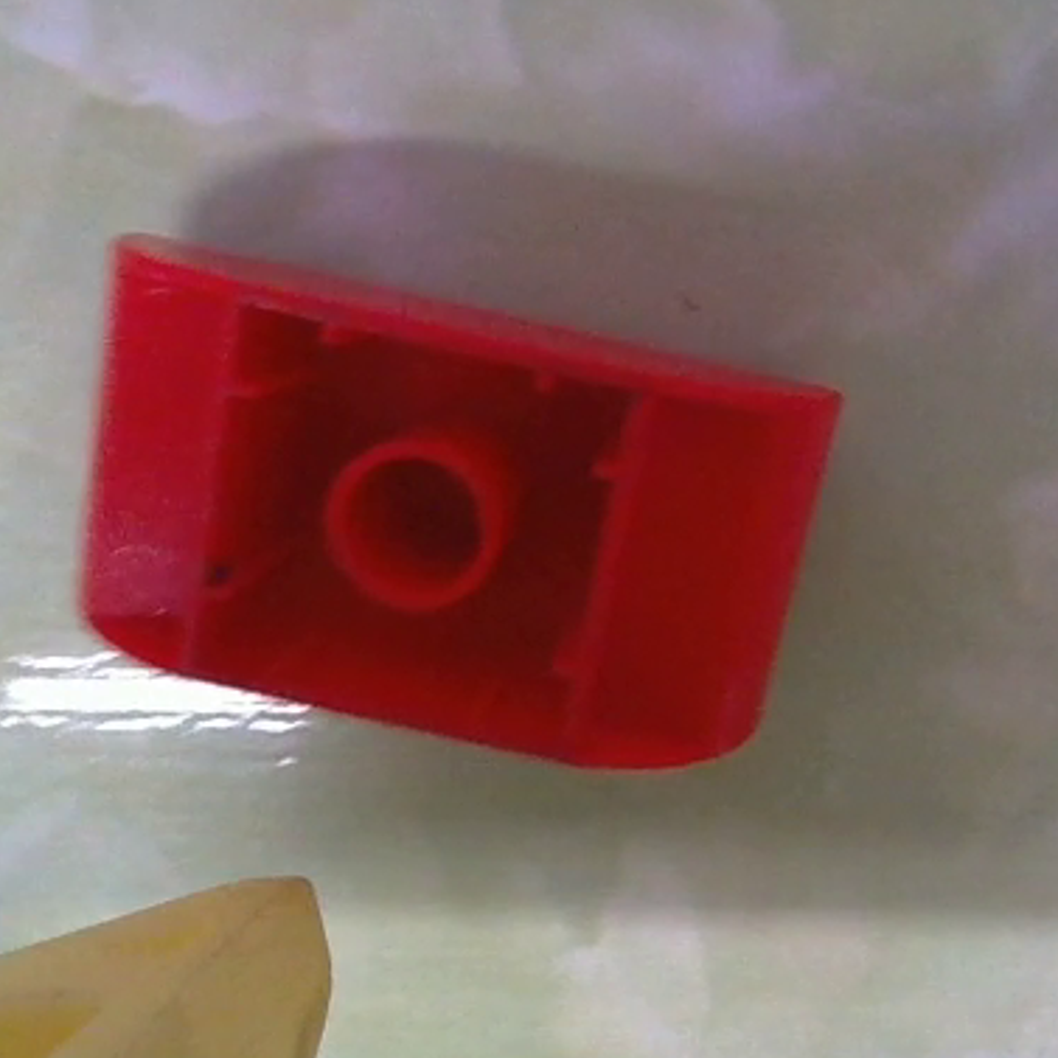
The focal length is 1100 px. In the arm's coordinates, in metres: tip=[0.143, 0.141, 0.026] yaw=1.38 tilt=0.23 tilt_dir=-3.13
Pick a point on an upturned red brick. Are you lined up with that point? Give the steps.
Upturned red brick: at (450, 520)
Where the gripper would land: (722, 811)
Gap right in the picture ~ -0.024 m
Gap up in the picture ~ 0.033 m
Picture right, in the arm's axes = (cos(yaw), sin(yaw)) = (cos(1.38), sin(1.38)) = (0.190, 0.982)
Picture up, in the arm's axes = (-sin(yaw), cos(yaw)) = (-0.982, 0.190)
Move = gap right * picture right + gap up * picture up = -0.024 * (0.190, 0.982) + 0.033 * (-0.982, 0.190) = (-0.037, -0.017) m
New position = tip + move = (0.143, 0.141) + (-0.037, -0.017) = (0.106, 0.124) m
Length of the move = sqrt((-0.037)**2 + (-0.017)**2) = 0.041 m
Lined up (within 0.02 m)? 0.041 >= 0.02, so no
